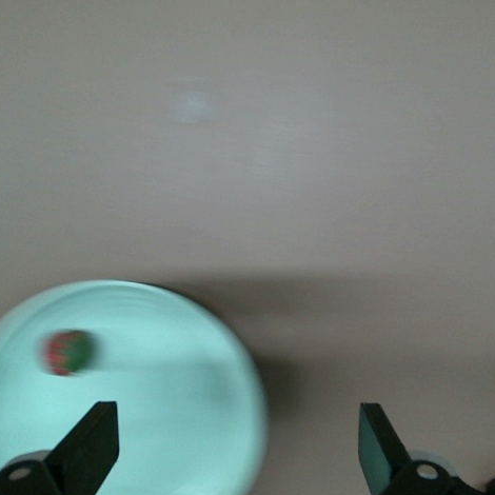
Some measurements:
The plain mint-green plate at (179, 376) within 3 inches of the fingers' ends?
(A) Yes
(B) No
(B) No
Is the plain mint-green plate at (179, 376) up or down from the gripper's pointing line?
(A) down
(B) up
(A) down
